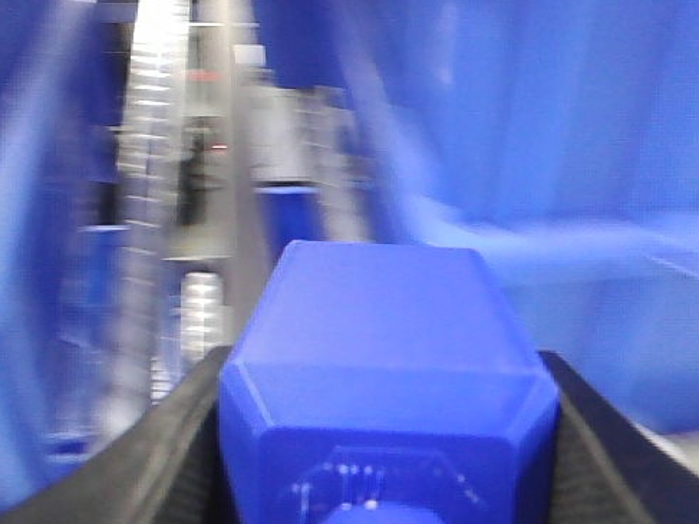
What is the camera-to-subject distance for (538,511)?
3.67 inches

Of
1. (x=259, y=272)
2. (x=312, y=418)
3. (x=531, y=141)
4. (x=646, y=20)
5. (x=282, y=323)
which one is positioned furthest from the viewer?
(x=259, y=272)

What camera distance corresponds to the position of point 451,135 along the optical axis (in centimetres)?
31.9

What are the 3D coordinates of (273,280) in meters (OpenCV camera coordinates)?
(-0.013, 0.003, 0.126)

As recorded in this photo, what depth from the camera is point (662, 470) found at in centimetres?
7.8

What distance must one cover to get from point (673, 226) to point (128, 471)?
320 millimetres

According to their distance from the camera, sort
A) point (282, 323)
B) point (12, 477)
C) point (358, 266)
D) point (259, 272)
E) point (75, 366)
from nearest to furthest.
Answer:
point (282, 323) → point (358, 266) → point (12, 477) → point (75, 366) → point (259, 272)

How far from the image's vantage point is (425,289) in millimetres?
119

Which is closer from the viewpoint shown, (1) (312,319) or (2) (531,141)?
(1) (312,319)

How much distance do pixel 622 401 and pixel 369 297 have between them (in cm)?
34.3

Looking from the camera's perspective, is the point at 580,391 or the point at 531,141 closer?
the point at 580,391

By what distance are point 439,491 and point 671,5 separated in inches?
10.60

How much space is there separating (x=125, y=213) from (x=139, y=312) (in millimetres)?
119

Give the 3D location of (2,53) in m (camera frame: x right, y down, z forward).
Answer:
(-0.322, -0.194, 0.673)

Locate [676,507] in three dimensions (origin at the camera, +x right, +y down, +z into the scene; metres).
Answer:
(0.032, 0.024, 0.070)

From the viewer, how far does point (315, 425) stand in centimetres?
8.4

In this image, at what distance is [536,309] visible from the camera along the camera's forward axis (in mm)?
350

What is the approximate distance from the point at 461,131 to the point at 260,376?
0.244 meters

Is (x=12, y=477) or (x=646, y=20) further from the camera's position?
(x=12, y=477)

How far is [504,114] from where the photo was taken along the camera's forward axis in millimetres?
311

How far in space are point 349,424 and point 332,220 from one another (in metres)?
0.508

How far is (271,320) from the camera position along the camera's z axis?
110 millimetres

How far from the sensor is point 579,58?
293 millimetres
